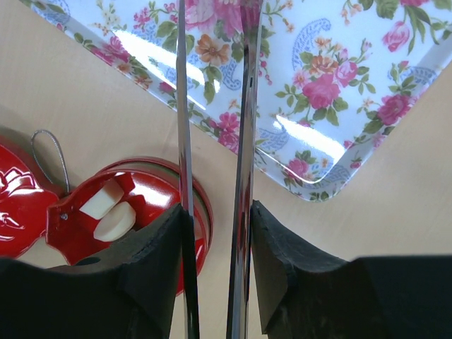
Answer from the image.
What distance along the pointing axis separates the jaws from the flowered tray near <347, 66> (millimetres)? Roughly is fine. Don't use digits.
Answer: One hundred four millimetres.
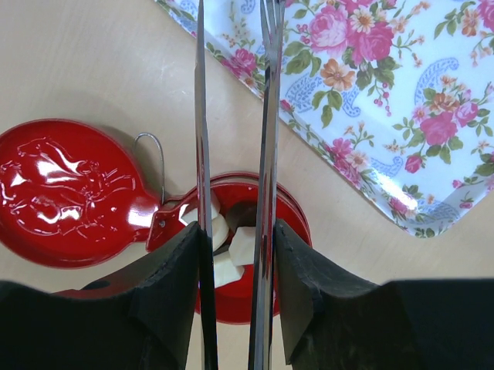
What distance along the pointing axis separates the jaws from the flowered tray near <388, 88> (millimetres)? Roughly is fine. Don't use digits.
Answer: One hundred fifteen millimetres.
